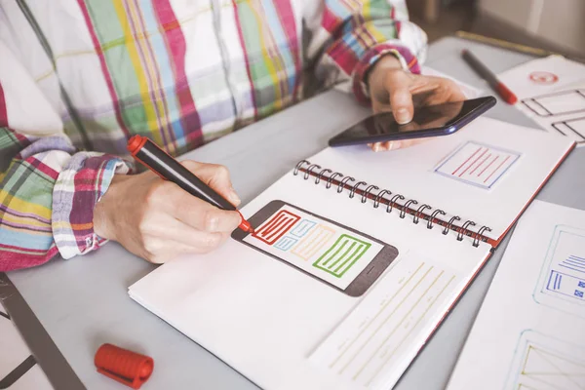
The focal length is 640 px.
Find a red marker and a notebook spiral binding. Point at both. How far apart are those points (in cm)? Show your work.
Red marker: at (177, 175), depth ≈ 48.0 cm
Notebook spiral binding: at (390, 203), depth ≈ 52.7 cm
Offset across the image ≈ 16.7 cm
Depth offset = 52.7 − 48.0 = 4.7 cm
Distance = √(offset across the image² + depth offset²) = √(16.7² + 4.7²) = 17.3 cm
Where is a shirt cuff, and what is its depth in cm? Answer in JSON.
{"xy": [81, 201], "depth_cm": 53.3}
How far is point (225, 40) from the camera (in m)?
0.701
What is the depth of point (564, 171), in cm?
56.4
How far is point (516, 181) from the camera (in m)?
0.545
